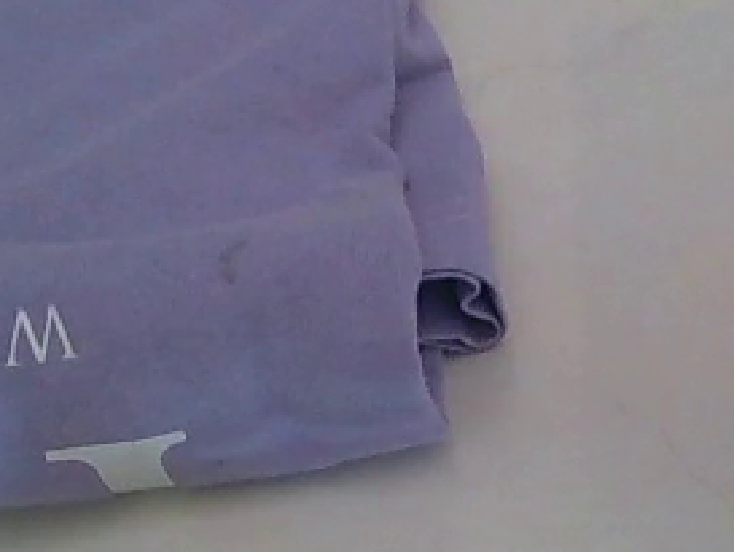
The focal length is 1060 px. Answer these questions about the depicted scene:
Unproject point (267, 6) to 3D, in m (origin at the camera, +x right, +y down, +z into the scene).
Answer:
(-0.020, -0.057, 0.234)

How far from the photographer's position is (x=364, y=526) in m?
0.176

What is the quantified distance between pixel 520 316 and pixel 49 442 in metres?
0.087

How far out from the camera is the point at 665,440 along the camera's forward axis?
0.177 metres

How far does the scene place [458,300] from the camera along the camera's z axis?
0.193 m

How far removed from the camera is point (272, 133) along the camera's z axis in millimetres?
208

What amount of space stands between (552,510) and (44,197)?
0.356 ft

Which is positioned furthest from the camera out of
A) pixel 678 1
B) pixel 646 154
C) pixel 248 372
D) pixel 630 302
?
pixel 678 1

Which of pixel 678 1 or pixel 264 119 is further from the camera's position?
pixel 678 1

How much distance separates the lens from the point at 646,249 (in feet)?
0.688

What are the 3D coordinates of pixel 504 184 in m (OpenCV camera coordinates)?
(0.030, -0.020, 0.231)

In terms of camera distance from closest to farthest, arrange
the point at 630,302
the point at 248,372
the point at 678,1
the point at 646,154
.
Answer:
1. the point at 248,372
2. the point at 630,302
3. the point at 646,154
4. the point at 678,1

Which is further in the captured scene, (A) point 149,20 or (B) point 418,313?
(A) point 149,20

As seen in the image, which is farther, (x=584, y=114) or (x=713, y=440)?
(x=584, y=114)

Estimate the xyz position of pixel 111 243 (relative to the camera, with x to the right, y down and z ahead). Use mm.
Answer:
(-42, -5, 186)

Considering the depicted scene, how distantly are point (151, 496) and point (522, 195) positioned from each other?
0.323 ft

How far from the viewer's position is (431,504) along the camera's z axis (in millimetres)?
177

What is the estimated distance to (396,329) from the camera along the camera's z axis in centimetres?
17.1

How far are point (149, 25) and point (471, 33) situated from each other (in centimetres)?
8.2

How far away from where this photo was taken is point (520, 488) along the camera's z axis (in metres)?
0.176

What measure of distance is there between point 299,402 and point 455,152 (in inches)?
2.66

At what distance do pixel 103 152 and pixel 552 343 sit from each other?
0.093m

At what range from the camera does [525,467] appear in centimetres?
17.8
